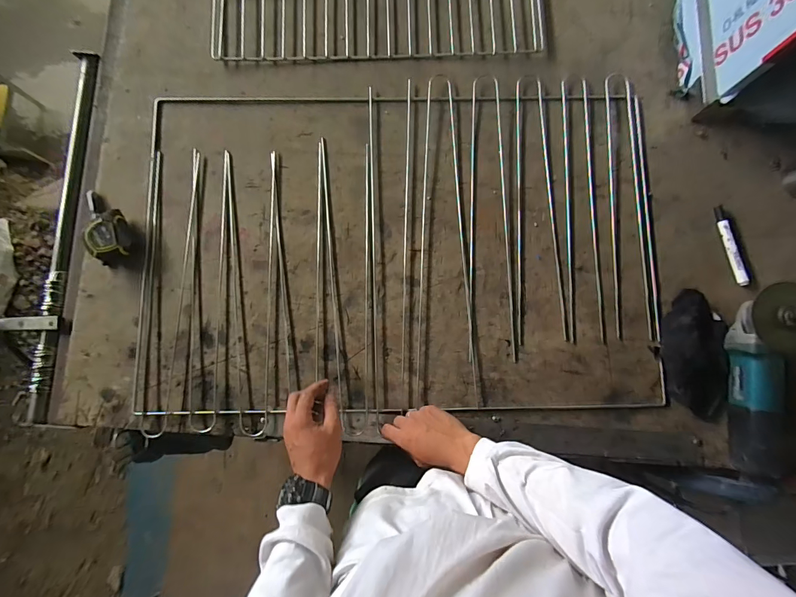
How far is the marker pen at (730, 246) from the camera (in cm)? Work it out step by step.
Edges: (718, 206), (746, 287)
Real size parallel to the image plane: about 14.8 cm
Size in the image = sqrt((746 - 718)^2 + (287 - 206)^2) = 86 px
Focal length: about 370 px
Depth = focal length * real size / size in the image = 370 * 14.8 / 86 = 63.7 cm
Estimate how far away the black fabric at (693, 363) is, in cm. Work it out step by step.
Edges: (694, 288), (694, 415)
Real size parallel to the image plane: about 20.6 cm
Size in the image = 415 - 288 = 127 px
Depth = focal length * real size / size in the image = 370 * 20.6 / 127 = 60.0 cm
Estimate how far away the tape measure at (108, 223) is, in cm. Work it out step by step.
Edges: (102, 197), (102, 264)
Real size parallel to the image plane: about 11.2 cm
Size in the image = 264 - 197 = 67 px
Depth = focal length * real size / size in the image = 370 * 11.2 / 67 = 61.9 cm
